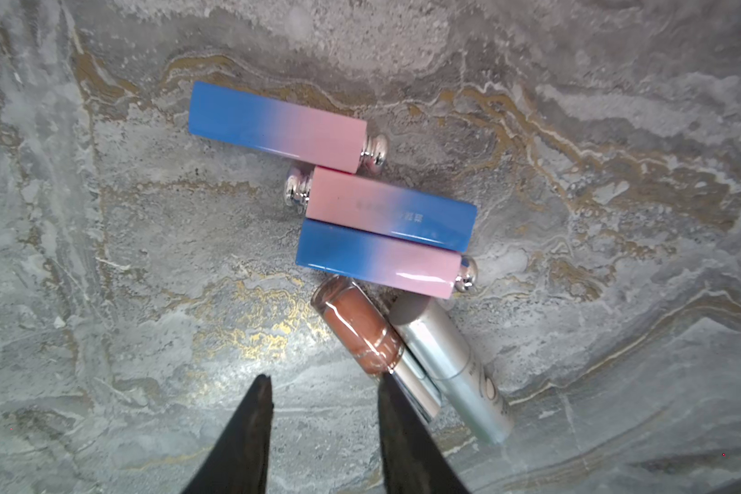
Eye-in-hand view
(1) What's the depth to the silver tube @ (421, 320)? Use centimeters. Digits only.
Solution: 13
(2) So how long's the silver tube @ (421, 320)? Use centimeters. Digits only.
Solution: 8
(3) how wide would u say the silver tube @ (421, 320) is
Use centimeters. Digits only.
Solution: 2
